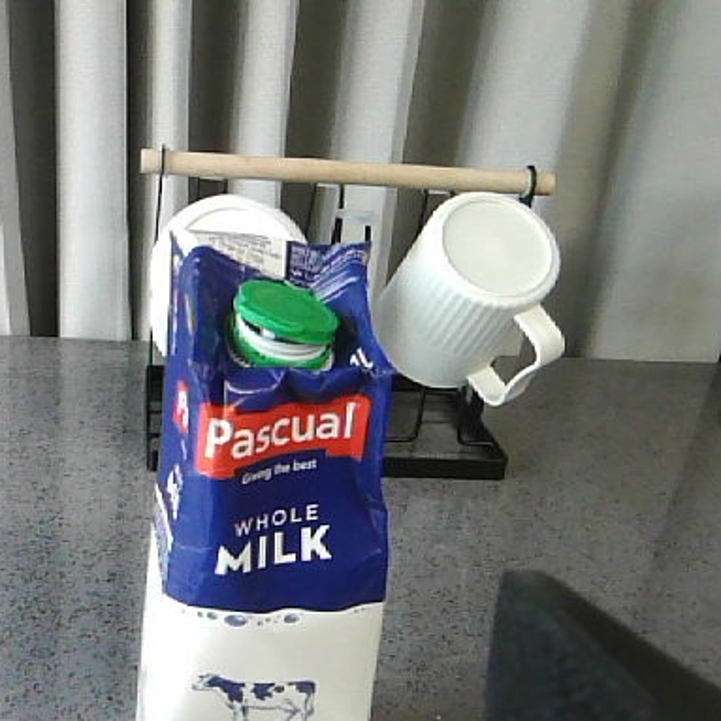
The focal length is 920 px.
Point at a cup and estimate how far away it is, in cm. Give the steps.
Position in the image: (477, 273)
Endpoints: (429, 384), (539, 220)
Size in pixels = √((539 - 429)² + (384 - 220)²) = 197 px
Real size ≈ 11.3 cm
Depth = focal length × real size / size in pixels = 920 × 11.3 / 197 = 52.8 cm
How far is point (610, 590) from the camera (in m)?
0.482
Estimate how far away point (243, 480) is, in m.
0.254
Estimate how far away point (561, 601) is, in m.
0.095
